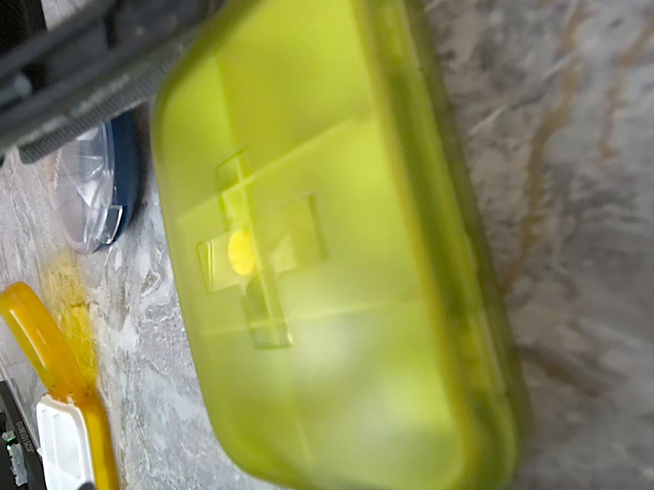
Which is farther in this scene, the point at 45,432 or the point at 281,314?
the point at 45,432

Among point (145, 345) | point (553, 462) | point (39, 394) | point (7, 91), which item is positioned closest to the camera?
point (7, 91)

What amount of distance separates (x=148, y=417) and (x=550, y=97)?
0.579ft

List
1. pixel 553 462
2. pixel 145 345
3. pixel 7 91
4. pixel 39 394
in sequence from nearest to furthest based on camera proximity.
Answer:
pixel 7 91
pixel 553 462
pixel 145 345
pixel 39 394

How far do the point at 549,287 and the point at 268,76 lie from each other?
0.191 feet

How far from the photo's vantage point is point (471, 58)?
0.08 m

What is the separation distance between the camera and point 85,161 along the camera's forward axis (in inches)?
6.15

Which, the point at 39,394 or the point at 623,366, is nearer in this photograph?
the point at 623,366

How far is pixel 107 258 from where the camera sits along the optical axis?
184 mm

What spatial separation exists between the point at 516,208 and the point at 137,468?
0.645ft

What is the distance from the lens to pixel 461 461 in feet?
0.23

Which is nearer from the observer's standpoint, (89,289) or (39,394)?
(89,289)

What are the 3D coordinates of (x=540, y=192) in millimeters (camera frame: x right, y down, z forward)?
(32, -7, 76)

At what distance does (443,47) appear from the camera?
0.08 metres

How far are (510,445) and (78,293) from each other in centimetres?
22.2

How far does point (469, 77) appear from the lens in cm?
8.0

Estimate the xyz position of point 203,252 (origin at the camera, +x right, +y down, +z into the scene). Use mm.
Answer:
(-31, 2, 99)

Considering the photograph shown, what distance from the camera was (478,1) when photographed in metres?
0.08

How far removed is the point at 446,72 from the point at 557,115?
19 millimetres

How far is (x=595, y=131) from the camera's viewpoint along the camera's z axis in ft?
0.23

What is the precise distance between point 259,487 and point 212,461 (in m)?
0.03

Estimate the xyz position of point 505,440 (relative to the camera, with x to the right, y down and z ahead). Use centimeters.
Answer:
(2.6, 2.9, 7.3)

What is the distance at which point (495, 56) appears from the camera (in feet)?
0.26
